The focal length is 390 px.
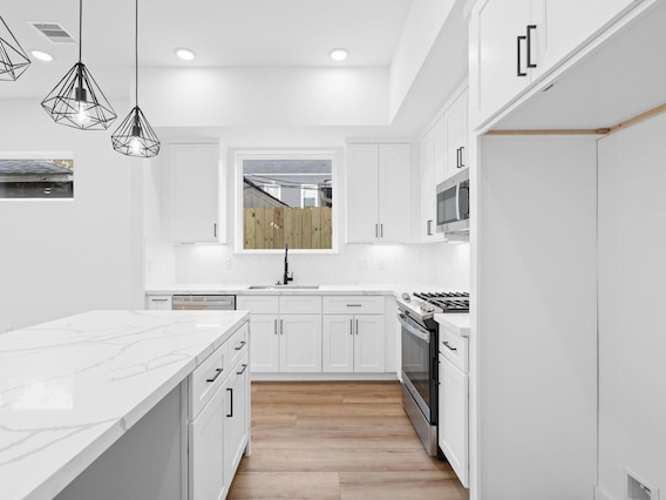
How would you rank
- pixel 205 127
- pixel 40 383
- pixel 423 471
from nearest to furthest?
1. pixel 40 383
2. pixel 423 471
3. pixel 205 127

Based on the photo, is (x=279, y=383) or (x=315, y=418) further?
(x=279, y=383)

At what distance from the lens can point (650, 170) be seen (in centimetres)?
156

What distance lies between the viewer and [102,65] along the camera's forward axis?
11.2 feet

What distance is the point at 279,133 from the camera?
376 cm

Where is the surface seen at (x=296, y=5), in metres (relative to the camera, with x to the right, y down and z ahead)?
(-0.26, -1.68, 2.66)

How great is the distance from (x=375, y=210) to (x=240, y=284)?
1.69m

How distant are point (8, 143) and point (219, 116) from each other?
8.04ft

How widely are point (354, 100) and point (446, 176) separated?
1.13 meters

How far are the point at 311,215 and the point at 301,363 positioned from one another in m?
1.66

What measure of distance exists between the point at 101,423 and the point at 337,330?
2.98 meters

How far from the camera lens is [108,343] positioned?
1.54 m

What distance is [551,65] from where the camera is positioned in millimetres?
1235

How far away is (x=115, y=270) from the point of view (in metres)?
4.04

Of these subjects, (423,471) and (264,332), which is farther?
(264,332)

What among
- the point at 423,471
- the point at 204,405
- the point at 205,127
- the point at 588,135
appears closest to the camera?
the point at 204,405

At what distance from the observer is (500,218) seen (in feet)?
5.94

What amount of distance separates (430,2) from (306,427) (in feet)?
9.30

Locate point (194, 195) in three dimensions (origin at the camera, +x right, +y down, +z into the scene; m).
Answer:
(-1.42, -0.56, 3.92)

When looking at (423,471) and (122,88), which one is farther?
(122,88)

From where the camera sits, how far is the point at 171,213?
392cm

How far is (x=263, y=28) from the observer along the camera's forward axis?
2923 mm

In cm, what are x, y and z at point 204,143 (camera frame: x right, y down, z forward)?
(-131, -108, 392)
